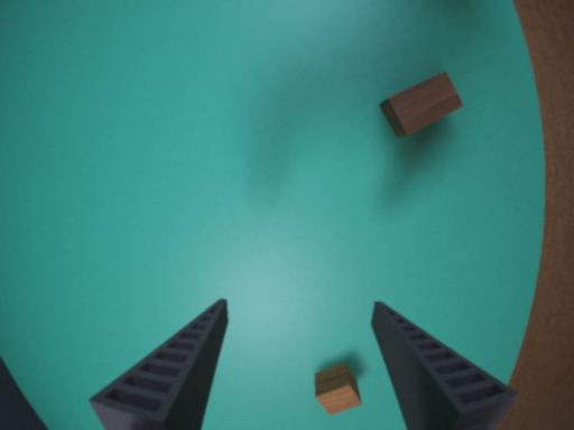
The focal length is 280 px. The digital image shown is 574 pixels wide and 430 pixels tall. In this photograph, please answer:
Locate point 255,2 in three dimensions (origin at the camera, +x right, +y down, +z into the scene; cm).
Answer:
(-2.5, -16.7, 17.7)

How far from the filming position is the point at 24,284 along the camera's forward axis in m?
0.24

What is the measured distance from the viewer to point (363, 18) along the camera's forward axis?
17.6cm

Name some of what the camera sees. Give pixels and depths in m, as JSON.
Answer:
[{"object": "cube", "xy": [336, 389], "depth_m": 0.203}, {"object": "block", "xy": [420, 104], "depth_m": 0.165}]

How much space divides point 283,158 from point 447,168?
12.9cm

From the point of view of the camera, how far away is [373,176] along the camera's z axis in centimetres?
20.0

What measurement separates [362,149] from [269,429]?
1.011 feet

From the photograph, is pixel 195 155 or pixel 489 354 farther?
pixel 489 354

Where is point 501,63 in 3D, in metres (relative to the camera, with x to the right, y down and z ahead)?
(0.189, -0.134, 0.173)

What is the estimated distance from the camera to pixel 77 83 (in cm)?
19.4

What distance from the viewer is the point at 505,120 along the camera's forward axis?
183mm

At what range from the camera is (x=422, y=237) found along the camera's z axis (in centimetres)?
20.7

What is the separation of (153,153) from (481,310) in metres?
0.33

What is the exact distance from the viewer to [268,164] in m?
0.20

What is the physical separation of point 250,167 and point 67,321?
28.6 cm

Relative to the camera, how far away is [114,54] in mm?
189

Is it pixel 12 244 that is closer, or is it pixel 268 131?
pixel 268 131

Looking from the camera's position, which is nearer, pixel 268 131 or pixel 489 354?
pixel 268 131
